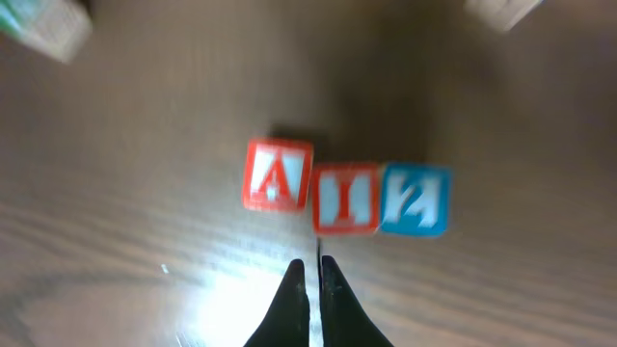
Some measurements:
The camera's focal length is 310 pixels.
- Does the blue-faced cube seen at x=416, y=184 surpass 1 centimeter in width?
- yes
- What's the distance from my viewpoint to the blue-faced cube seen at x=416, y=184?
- about 14.1 centimeters
